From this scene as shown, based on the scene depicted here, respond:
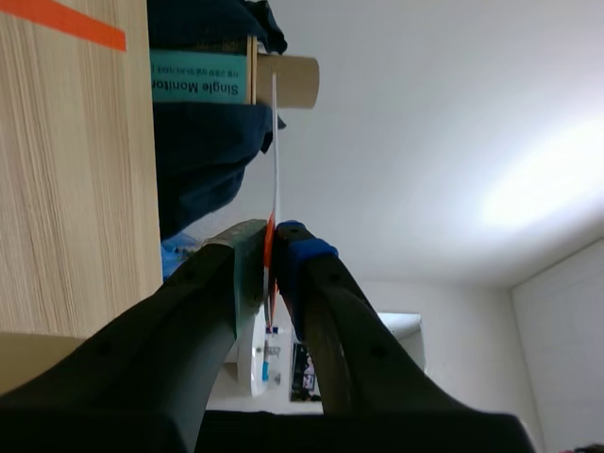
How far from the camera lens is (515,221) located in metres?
1.783

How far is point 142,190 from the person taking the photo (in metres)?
0.433

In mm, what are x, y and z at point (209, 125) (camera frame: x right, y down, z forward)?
(-137, -137, 512)

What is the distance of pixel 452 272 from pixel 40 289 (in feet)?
8.037

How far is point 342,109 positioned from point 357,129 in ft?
0.355

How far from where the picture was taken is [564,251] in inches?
80.16

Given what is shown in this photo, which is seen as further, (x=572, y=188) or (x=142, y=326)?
(x=572, y=188)

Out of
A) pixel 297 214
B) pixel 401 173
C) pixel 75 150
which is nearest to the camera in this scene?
pixel 75 150

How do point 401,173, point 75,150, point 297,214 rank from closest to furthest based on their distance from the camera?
point 75,150, point 401,173, point 297,214

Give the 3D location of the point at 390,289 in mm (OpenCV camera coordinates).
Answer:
(591, 465, 2642)

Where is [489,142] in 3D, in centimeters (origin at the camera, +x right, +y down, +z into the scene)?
(65.2, -29.5, 131.4)

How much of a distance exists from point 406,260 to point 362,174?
952 mm

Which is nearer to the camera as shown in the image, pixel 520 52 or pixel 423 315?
pixel 520 52

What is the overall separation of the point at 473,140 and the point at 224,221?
49.55 inches

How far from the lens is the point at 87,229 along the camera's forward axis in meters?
0.322

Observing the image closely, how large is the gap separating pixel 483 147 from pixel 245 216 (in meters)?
1.140

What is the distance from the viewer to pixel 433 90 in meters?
1.138

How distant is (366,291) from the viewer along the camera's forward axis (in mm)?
2643

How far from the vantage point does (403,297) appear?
103.16 inches

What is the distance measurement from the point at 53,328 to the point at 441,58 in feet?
3.632

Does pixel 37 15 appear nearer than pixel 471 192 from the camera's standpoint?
Yes

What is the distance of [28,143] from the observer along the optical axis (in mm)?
247

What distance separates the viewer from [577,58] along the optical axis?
1.021 meters
